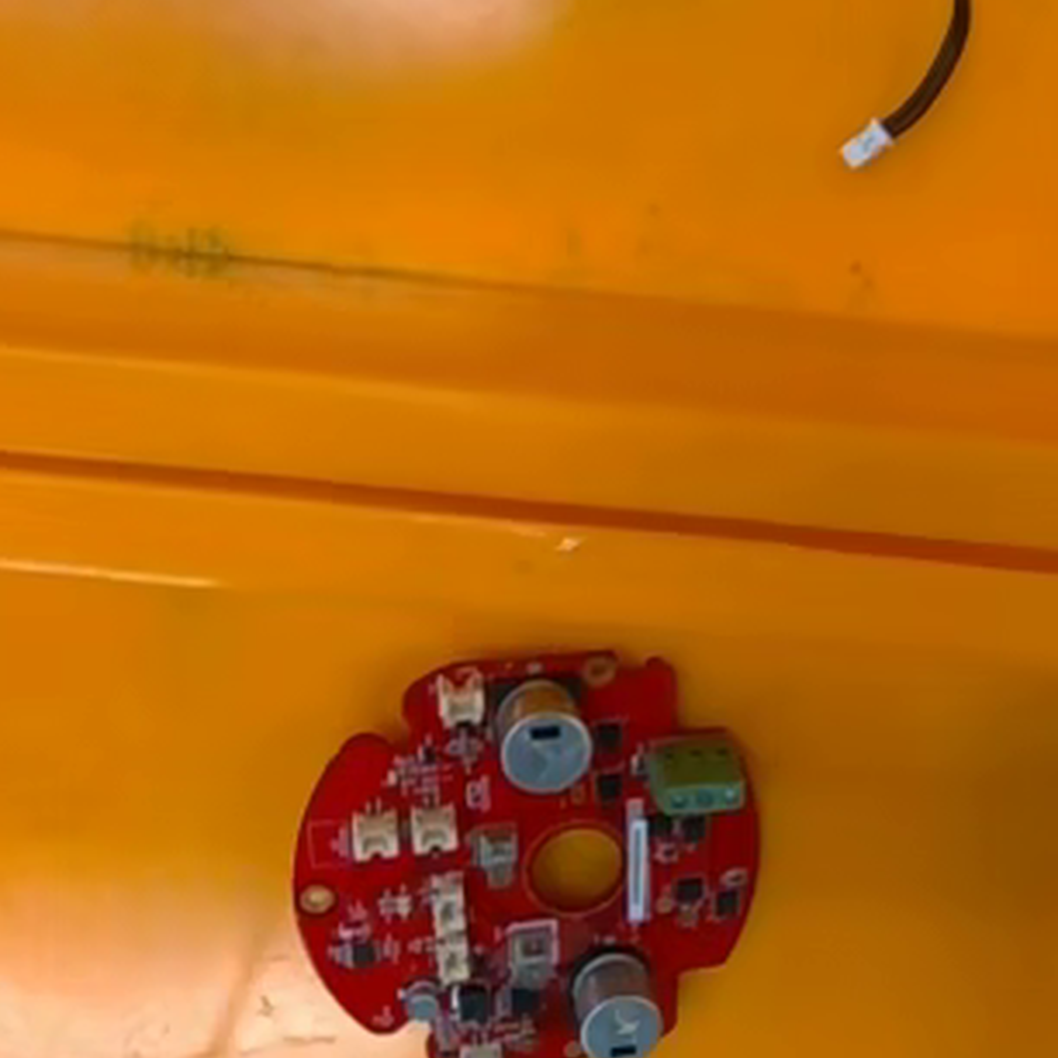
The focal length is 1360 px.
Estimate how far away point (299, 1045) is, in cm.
28.7
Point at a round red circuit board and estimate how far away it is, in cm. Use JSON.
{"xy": [444, 886], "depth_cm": 26.0}
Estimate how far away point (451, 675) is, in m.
0.251
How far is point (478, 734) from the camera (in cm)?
25.4
